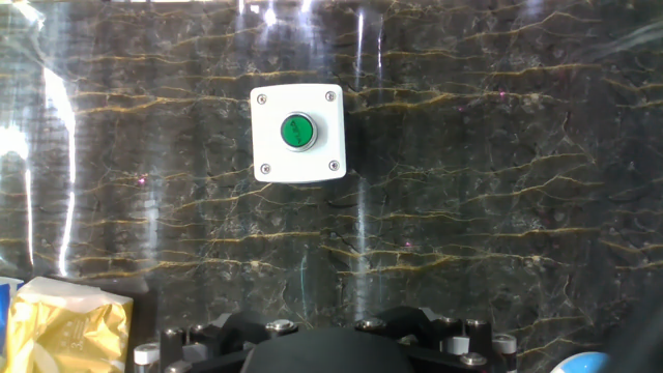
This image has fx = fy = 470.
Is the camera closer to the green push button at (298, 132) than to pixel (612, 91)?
Yes
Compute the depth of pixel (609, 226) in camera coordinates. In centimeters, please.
42.5 cm
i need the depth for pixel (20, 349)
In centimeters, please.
37.2 cm
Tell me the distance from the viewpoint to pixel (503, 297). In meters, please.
0.423 m
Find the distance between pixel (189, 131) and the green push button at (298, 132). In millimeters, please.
134 mm
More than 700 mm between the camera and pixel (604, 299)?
No
